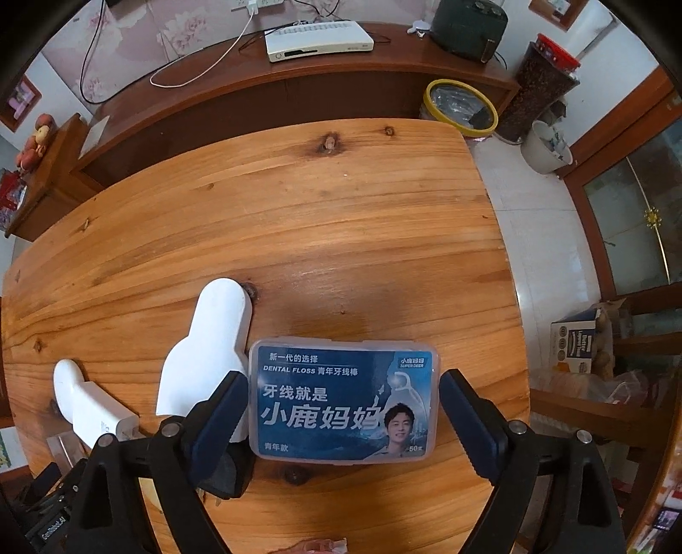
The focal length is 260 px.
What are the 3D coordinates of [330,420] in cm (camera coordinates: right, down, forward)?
(-0.6, 5.1, 10.5)

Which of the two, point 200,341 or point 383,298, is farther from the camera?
point 383,298

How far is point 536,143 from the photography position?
0.792m

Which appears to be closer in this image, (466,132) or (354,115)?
(466,132)

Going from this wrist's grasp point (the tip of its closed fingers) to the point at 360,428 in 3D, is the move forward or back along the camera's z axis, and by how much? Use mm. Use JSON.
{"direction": "back", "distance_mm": 24}

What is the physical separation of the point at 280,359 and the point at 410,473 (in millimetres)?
109

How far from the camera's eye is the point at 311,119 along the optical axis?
0.766 meters

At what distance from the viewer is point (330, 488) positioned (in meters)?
0.131

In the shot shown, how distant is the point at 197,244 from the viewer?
0.145 m

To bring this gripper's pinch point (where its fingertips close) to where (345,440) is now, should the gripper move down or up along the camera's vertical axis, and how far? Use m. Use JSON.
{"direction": "down", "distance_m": 0.024}

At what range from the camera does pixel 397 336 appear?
14.5cm

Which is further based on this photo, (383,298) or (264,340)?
(383,298)

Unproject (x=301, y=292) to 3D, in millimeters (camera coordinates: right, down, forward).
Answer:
(-24, -5, 145)

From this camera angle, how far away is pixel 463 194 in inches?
6.32

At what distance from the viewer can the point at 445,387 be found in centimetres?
10.1

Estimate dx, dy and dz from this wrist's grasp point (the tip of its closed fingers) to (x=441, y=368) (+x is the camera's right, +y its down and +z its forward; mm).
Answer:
(56, 3, 15)

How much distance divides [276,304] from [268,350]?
3.9 cm

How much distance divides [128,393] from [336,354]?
0.505 feet

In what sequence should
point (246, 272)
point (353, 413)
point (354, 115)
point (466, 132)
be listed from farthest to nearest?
point (354, 115) → point (466, 132) → point (246, 272) → point (353, 413)

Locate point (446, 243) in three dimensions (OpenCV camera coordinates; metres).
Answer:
(0.063, -0.036, 0.154)

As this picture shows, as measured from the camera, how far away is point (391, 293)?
5.83 inches

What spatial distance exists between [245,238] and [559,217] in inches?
53.91

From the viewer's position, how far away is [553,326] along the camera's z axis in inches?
31.99

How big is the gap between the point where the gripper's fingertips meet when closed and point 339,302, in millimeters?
39

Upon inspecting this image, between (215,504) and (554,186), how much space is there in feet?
5.183

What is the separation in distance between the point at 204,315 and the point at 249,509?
13.0 centimetres

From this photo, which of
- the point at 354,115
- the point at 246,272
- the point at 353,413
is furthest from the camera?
the point at 354,115
